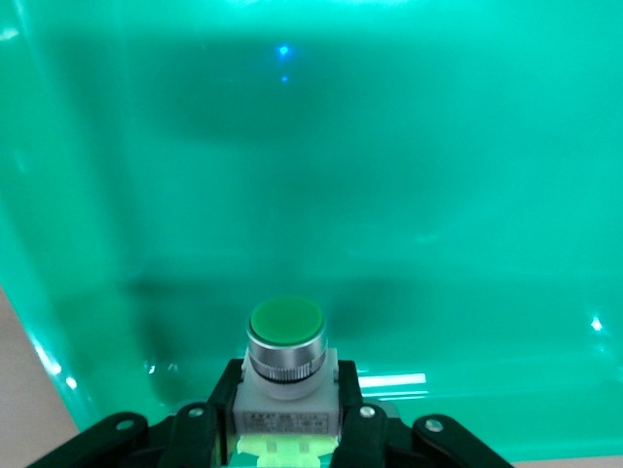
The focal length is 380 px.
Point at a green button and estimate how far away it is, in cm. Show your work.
Pixel: (286, 321)
Edge pixels: (250, 321), (322, 321)
Apparent size = 322 − 250 = 72 px
Actual size ≈ 2.4 cm
Depth = focal length × actual size / apparent size = 380 × 2.4 / 72 = 12.7 cm
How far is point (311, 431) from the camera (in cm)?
12.5
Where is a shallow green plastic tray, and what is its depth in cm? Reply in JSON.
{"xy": [401, 163], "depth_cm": 15.4}
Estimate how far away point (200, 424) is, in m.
0.11
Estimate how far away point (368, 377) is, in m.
0.21
